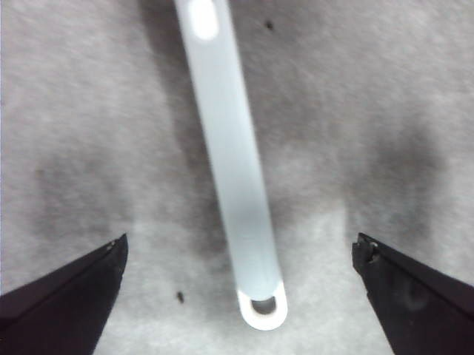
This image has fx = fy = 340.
State the gripper-frame displacement from the fingertips to the grey handle.
(A) left by 6 mm, up by 34 mm and forward by 10 mm (B) left by 6 mm, down by 34 mm and forward by 10 mm

(A)

